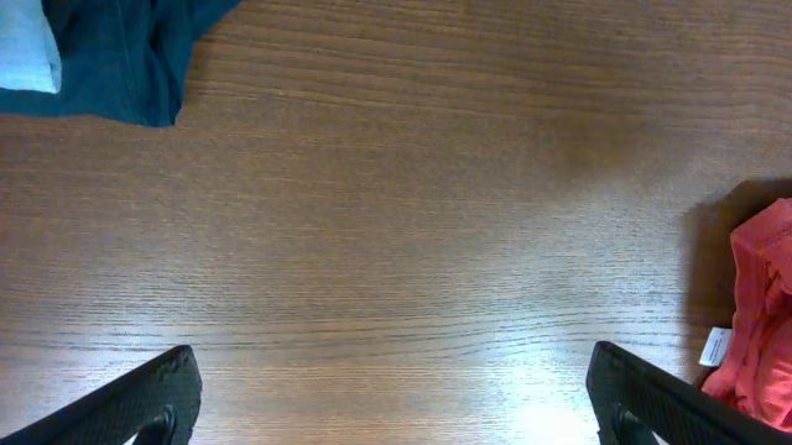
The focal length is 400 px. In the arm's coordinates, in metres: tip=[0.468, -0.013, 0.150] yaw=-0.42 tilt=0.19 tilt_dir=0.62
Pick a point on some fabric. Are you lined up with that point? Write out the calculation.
Fabric: at (29, 48)
Spot straight below the gripper: (371, 203)
Offset right in the picture ≈ -0.125 m
Offset up in the picture ≈ 0.078 m
Picture right, in the arm's axes = (cos(yaw), sin(yaw)) = (cos(-0.42), sin(-0.42)) = (0.913, -0.408)
Picture up, in the arm's axes = (-sin(yaw), cos(yaw)) = (0.408, 0.913)
Move = offset right · picture right + offset up · picture up = -0.125 · (0.913, -0.408) + 0.078 · (0.408, 0.913) = (-0.082, 0.122) m
Target = tip + move = (0.468, -0.013) + (-0.082, 0.122) = (0.386, 0.109) m
Length of the move = √((-0.082)² + 0.122²) = 0.147 m
Lined up (within 0.02 m)? 0.147 ≥ 0.02, so no
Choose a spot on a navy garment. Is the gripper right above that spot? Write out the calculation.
Navy garment: at (125, 38)
Spot straight below the gripper: (371, 203)
Offset right in the picture ≈ -0.106 m
Offset up in the picture ≈ 0.086 m
Picture right, in the arm's axes = (cos(yaw), sin(yaw)) = (cos(-0.42), sin(-0.42)) = (0.913, -0.408)
Picture up, in the arm's axes = (-sin(yaw), cos(yaw)) = (0.408, 0.913)
Move = offset right · picture right + offset up · picture up = -0.106 · (0.913, -0.408) + 0.086 · (0.408, 0.913) = (-0.062, 0.122) m
Target = tip + move = (0.468, -0.013) + (-0.062, 0.122) = (0.406, 0.109) m
Length of the move = √((-0.062)² + 0.122²) = 0.137 m
Lined up (within 0.02 m)? 0.137 ≥ 0.02, so no
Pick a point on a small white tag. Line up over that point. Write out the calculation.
Small white tag: at (715, 347)
Spot straight below the gripper: (371, 203)
Offset right in the picture ≈ 0.266 m
Offset up in the picture ≈ -0.121 m
Picture right, in the arm's axes = (cos(yaw), sin(yaw)) = (cos(-0.42), sin(-0.42)) = (0.913, -0.408)
Picture up, in the arm's axes = (-sin(yaw), cos(yaw)) = (0.408, 0.913)
Move = offset right · picture right + offset up · picture up = 0.266 · (0.913, -0.408) + (-0.121) · (0.408, 0.913) = (0.193, -0.219) m
Target = tip + move = (0.468, -0.013) + (0.193, -0.219) = (0.661, -0.232) m
Length of the move = √(0.193² + (-0.219)²) = 0.292 m
Lined up to begin with (within 0.02 m)? 0.292 ≥ 0.02, so no
